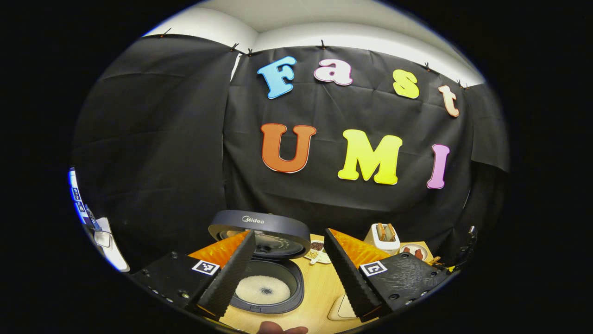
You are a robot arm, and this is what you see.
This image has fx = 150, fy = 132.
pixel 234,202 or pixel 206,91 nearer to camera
pixel 206,91
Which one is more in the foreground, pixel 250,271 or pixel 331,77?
pixel 250,271
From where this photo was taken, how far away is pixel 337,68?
64.9 centimeters
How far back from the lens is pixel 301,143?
77.9 centimeters
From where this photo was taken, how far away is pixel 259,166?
84.2 centimeters
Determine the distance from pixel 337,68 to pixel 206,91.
78.1 centimeters
